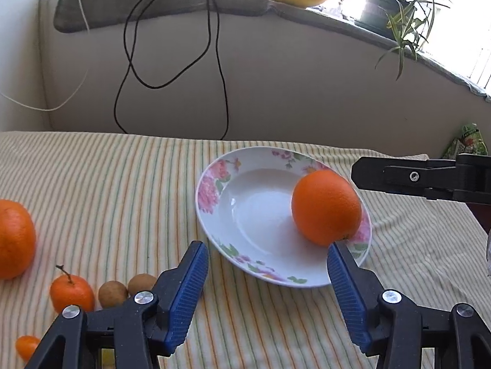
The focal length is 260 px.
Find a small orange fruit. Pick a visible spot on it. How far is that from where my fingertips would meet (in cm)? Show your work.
Where the fingertips would meet: pixel (267, 246), depth ≈ 13.1 cm
Small orange fruit: pixel (326, 205), depth ≈ 22.0 cm
Forward = object depth − fingertip depth = 22.0 − 13.1 = 8.9 cm
Right of the fingertips ≈ 5.0 cm
Down from the fingertips ≈ -1.2 cm
Total distance = √(forward² + right² + down²) = √(8.9² + 5.0² + (-1.2)²) = 10.3 cm
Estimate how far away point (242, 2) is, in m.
0.388
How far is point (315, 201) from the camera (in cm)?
22.4
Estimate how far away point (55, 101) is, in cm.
40.4
